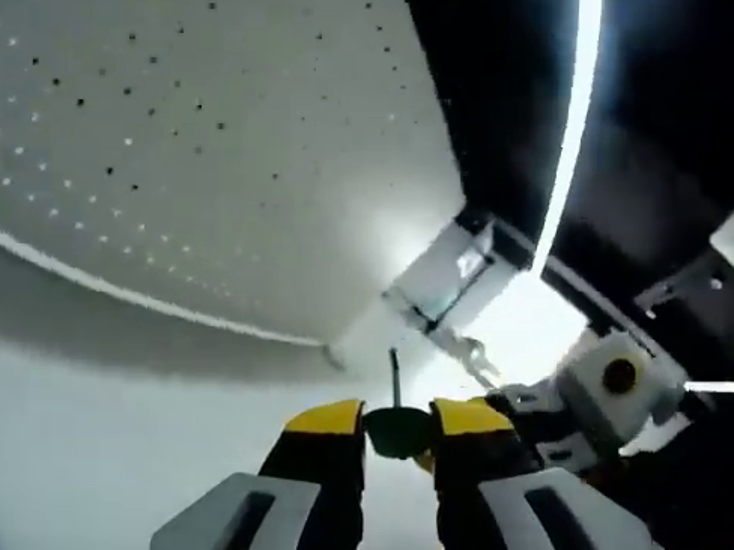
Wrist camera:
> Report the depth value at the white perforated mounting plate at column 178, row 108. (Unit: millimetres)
Around 173 millimetres.
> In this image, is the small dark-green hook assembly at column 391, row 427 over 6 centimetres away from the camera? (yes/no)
yes
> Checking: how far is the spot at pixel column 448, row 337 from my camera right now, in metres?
Approximately 3.603 metres.
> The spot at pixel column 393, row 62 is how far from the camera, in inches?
Roughly 10.0 inches from the viewpoint.
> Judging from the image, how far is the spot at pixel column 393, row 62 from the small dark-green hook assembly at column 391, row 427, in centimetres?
Approximately 29.5 centimetres.
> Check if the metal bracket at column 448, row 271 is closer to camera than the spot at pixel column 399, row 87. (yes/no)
no
